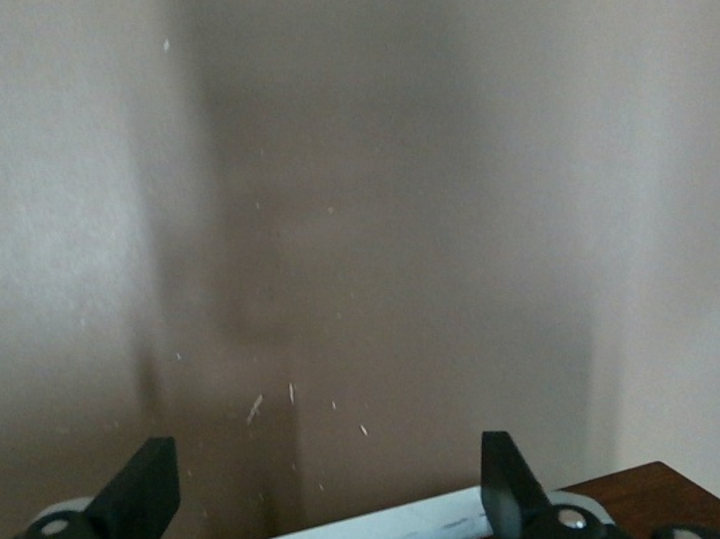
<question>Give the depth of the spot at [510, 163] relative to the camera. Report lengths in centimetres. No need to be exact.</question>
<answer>29 centimetres.</answer>
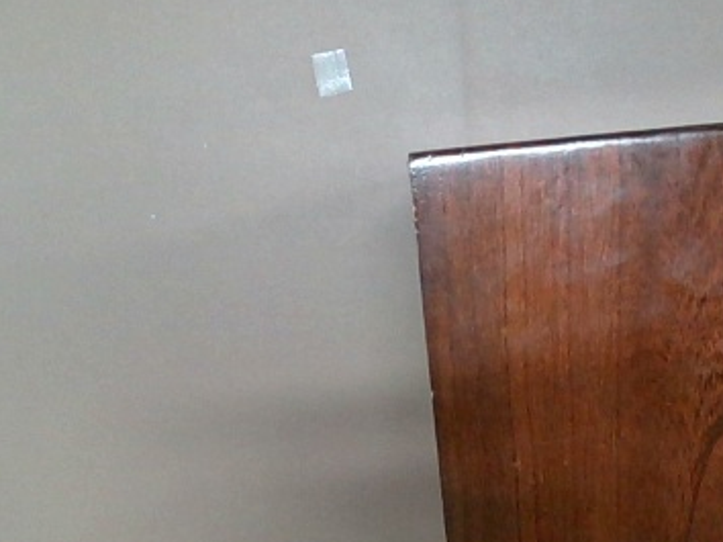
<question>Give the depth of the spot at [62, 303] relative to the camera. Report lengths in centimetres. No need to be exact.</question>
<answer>61 centimetres.</answer>
